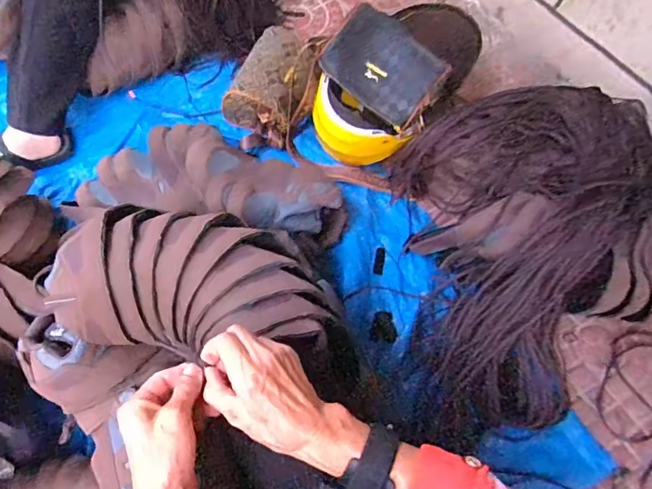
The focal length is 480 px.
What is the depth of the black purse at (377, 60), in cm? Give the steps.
Opposite edges: (340, 29), (427, 106)
Real span ≈ 21.4 cm
Span in pixels = √((427 − 340)² + (106 − 29)²) = 116 px
Depth = focal length × real span / span in pixels = 480 × 21.4 / 116 = 88.6 cm
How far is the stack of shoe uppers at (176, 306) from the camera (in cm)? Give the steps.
Opposite edges: (19, 359), (307, 258)
Real span ≈ 36.0 cm
Span in pixels = √((307 − 19)² + (359 − 258)²) = 305 px
Depth = focal length × real span / span in pixels = 480 × 36.0 / 305 = 56.7 cm
